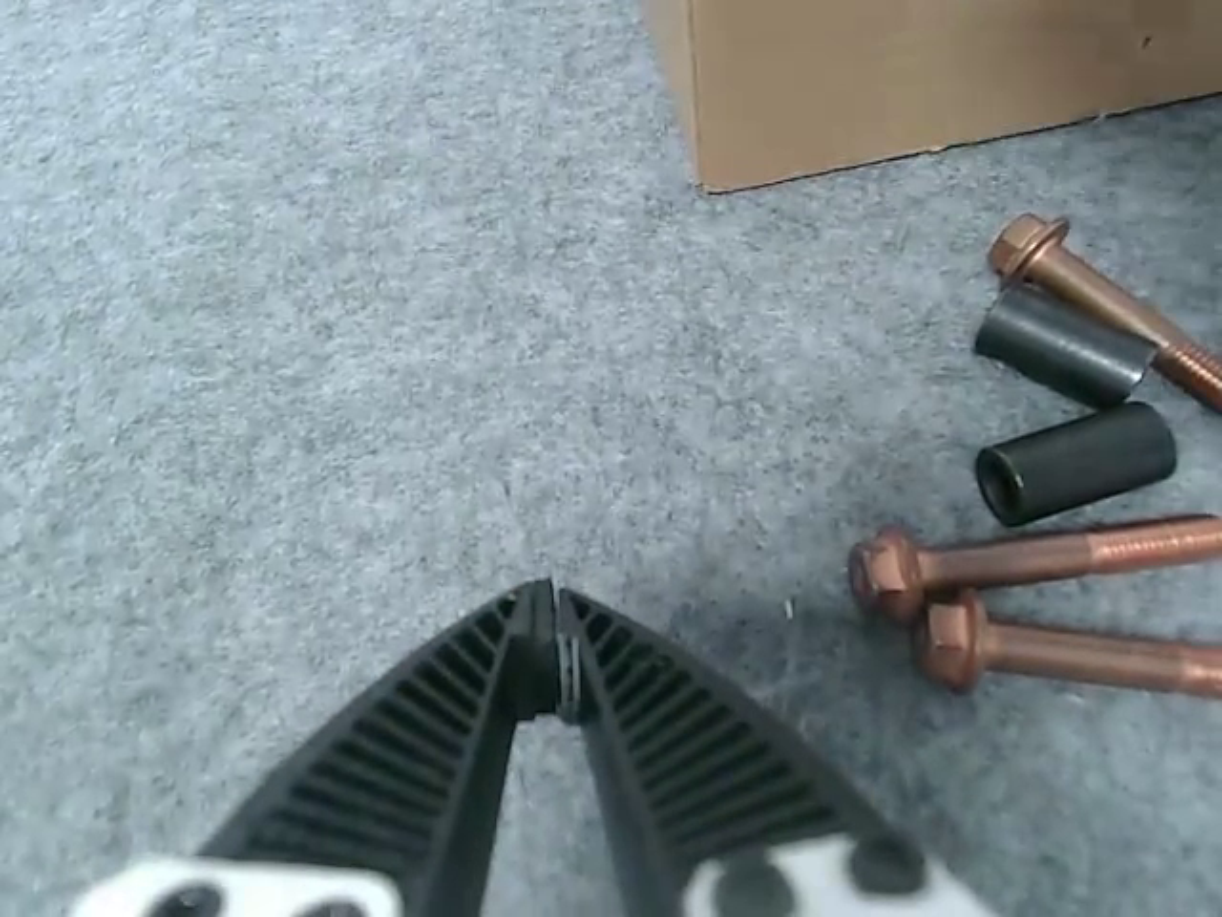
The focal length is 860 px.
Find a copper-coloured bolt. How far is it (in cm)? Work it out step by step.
Position in the image: (898, 574)
Edges: (850, 575), (1184, 564)
Size in pixels = sqrt((1184 - 850)**2 + (575 - 564)**2) = 334 px
Physical size ~ 6.7 cm
Depth = focal length * physical size / size in pixels = 860 * 6.7 / 334 = 17.3 cm
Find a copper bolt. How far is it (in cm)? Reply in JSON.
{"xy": [1028, 253], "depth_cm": 20.7}
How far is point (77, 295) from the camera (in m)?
0.26
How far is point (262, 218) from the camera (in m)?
0.27
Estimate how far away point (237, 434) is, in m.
0.23
